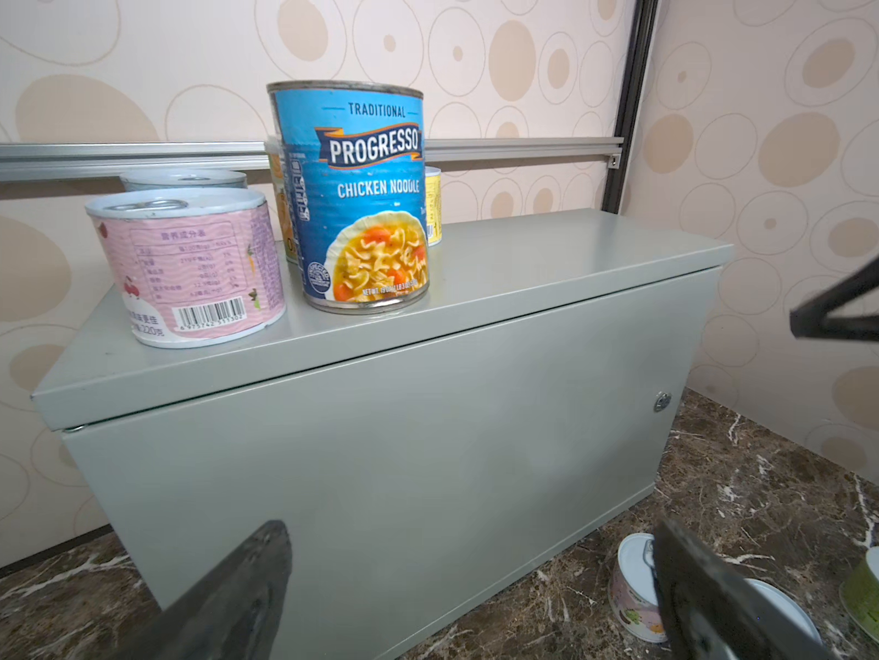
Q: Is the small round lock @ (662,401) positioned to the left or right of the gripper in this frame?
A: right
Q: Determine the axial distance between the fingertips and the small round lock @ (662,401). Round it. Spell it out.
A: thirty centimetres
